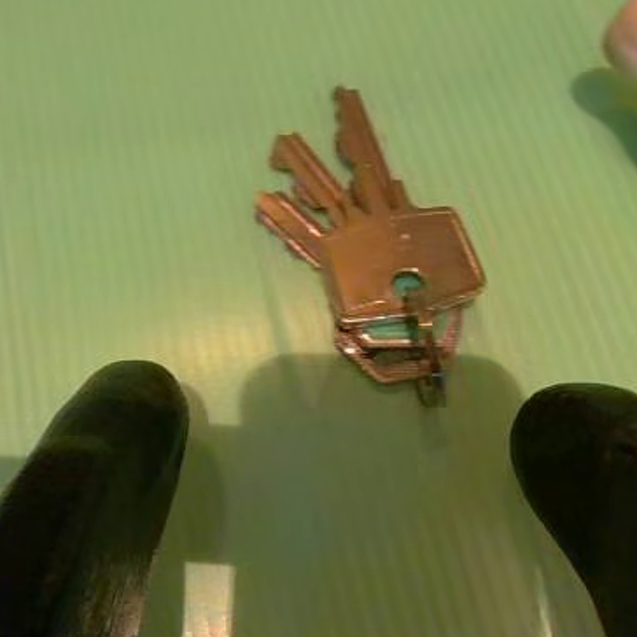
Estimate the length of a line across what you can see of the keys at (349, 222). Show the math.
Physical size: about 5.6 cm
Endpoints: (278, 135), (454, 351)
Size in pixels = sqrt((454 - 278)^2 + (351 - 135)^2) = 279 px
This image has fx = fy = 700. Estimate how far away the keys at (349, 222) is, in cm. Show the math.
Distance = focal length * physical size / size in pixels = 700 * 5.6 / 279 = 14.1 cm
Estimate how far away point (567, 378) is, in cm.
12.8
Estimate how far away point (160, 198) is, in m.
0.14
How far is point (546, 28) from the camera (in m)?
0.15
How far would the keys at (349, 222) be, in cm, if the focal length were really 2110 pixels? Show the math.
Distance = focal length * physical size / size in pixels = 2110 * 5.6 / 279 = 42.4 cm
